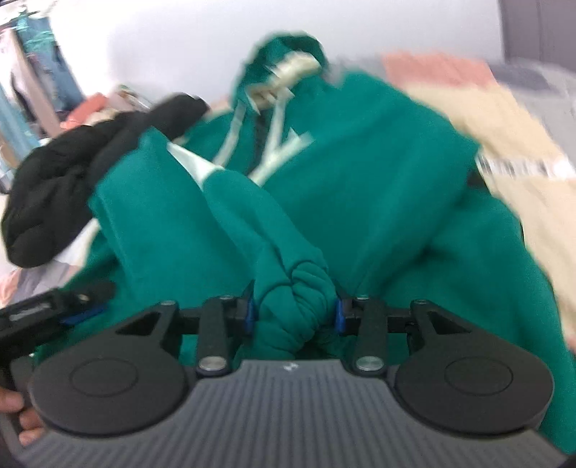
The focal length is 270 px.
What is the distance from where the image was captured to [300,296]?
11.6 centimetres

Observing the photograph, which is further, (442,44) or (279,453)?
(442,44)

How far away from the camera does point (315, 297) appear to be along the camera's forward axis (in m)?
0.114

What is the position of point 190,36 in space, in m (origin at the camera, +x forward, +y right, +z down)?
(1.237, -0.629, -1.150)

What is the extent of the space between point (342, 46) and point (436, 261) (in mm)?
1516

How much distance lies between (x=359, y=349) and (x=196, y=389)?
4.1cm

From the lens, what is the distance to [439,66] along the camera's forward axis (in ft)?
1.280

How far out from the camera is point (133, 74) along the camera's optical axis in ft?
4.596

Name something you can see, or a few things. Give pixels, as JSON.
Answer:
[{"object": "green hoodie", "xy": [378, 187]}]

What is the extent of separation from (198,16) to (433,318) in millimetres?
1760

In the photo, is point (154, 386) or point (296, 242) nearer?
point (154, 386)

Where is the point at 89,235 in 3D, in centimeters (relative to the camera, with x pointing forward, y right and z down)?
(39.5, -38.3, 1.9)

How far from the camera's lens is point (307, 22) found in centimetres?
116.0

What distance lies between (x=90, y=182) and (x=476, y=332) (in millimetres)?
702

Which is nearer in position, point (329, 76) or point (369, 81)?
point (369, 81)

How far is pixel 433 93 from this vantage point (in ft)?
1.168

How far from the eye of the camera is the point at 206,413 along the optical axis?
40 millimetres

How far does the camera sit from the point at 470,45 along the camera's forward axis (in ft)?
3.389
